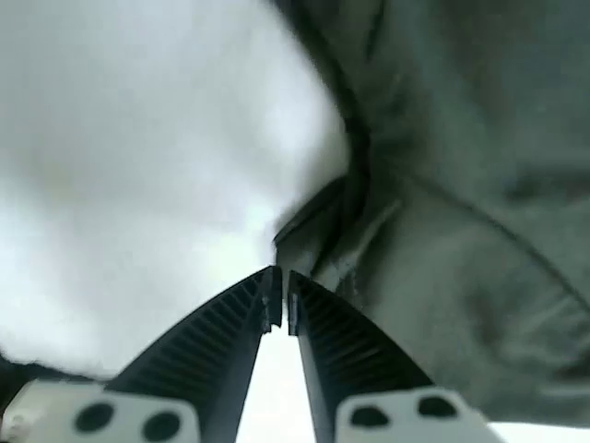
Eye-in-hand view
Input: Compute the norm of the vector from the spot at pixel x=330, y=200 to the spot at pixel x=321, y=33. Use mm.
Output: Estimated: 48 mm.
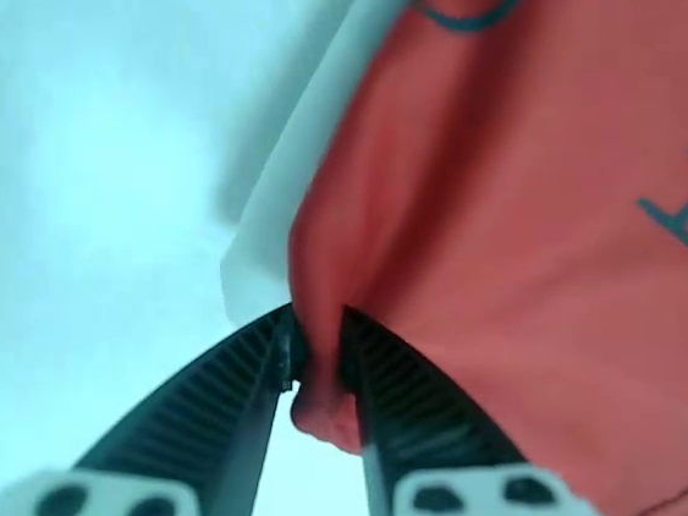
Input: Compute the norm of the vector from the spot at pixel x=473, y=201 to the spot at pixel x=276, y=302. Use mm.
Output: Estimated: 68 mm.
